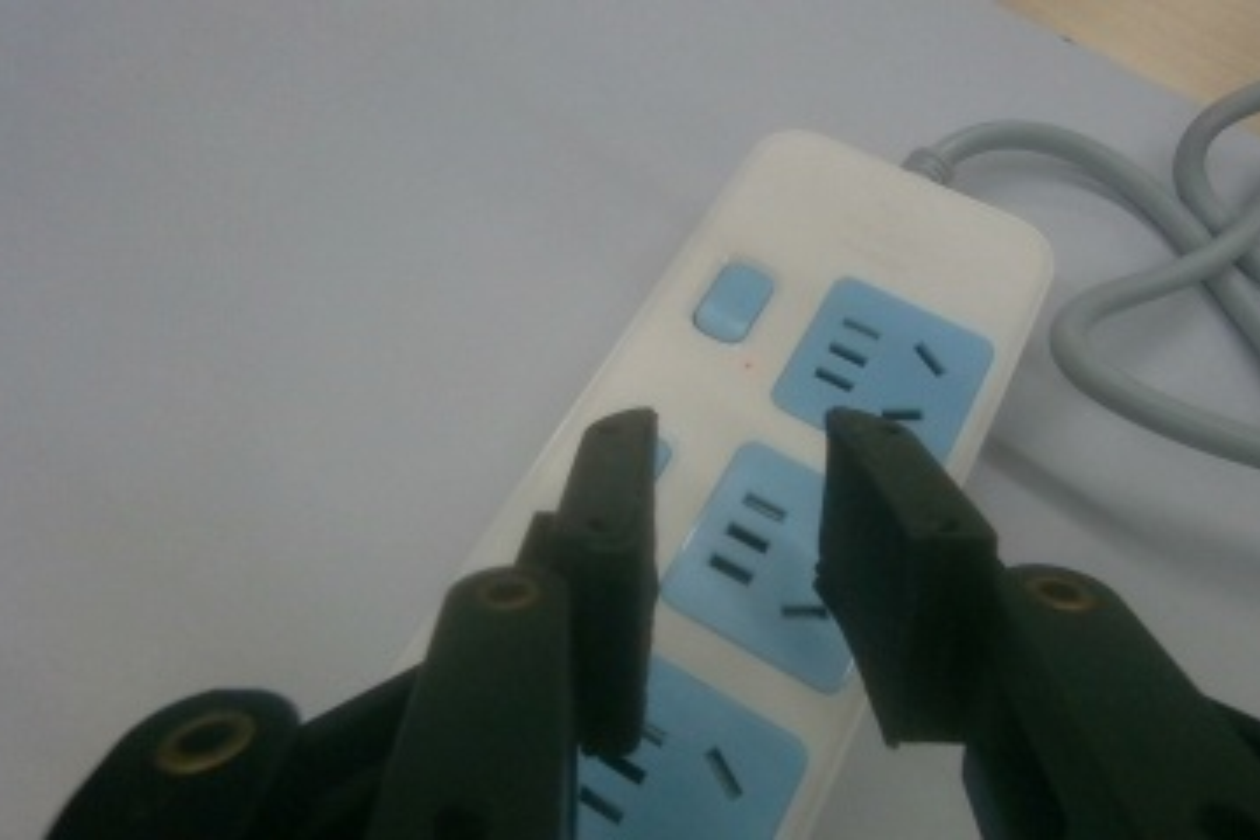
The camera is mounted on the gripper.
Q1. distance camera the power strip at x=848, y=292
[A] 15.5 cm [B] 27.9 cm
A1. [A]

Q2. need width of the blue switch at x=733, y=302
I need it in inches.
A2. 0.5 in

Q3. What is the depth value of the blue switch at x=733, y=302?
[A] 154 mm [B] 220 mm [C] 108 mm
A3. [A]

